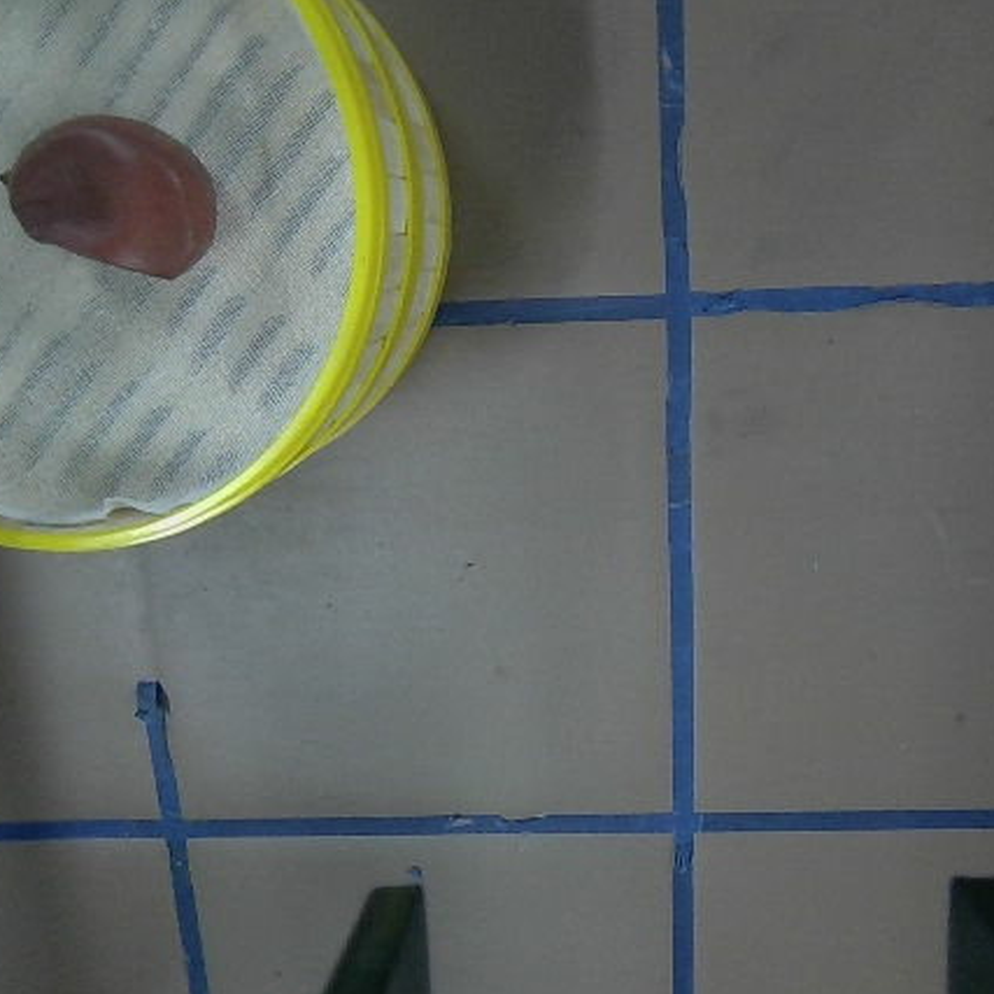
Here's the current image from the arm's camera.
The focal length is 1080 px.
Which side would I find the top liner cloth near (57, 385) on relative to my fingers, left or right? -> left
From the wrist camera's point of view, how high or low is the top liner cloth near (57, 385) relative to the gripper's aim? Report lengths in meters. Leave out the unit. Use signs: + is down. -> -0.085
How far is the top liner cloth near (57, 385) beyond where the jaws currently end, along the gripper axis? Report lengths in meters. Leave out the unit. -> 0.222
